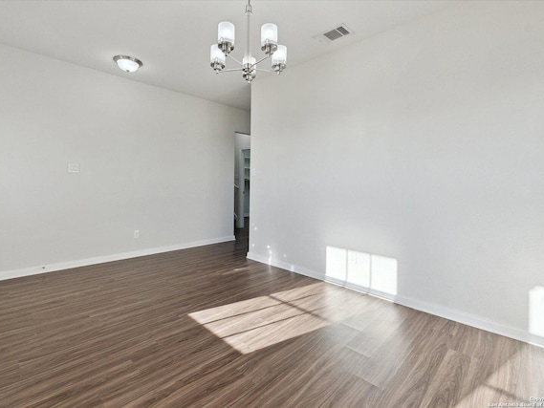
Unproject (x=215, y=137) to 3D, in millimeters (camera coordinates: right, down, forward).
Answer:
(-1172, -1378, 5402)

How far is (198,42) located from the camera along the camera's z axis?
10.0ft

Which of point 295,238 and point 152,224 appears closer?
point 295,238

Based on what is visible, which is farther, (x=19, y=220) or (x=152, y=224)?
(x=152, y=224)

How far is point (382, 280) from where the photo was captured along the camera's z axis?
2880mm

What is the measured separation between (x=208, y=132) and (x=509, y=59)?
4454mm

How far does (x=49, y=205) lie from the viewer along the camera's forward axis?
11.5 feet

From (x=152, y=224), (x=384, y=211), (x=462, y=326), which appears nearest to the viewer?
(x=462, y=326)

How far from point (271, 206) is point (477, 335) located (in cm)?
268

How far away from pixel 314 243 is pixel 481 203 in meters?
1.80

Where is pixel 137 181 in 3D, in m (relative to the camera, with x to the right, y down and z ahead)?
(-2.27, -0.38, 4.35)

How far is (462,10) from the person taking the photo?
7.81 feet

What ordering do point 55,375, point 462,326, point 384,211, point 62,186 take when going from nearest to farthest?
point 55,375 → point 462,326 → point 384,211 → point 62,186

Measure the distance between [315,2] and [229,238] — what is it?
4.42 metres

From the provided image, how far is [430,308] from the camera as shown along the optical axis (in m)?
2.57

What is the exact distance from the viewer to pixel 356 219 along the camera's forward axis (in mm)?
3104

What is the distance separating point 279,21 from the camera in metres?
2.66

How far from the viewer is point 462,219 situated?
241cm

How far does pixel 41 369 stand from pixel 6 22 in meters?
3.36

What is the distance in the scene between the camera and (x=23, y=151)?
10.7 feet

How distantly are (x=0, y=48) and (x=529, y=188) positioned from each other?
565 cm

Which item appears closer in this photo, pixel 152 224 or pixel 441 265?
pixel 441 265

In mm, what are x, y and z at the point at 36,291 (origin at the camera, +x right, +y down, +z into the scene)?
(-2625, 981, 2855)
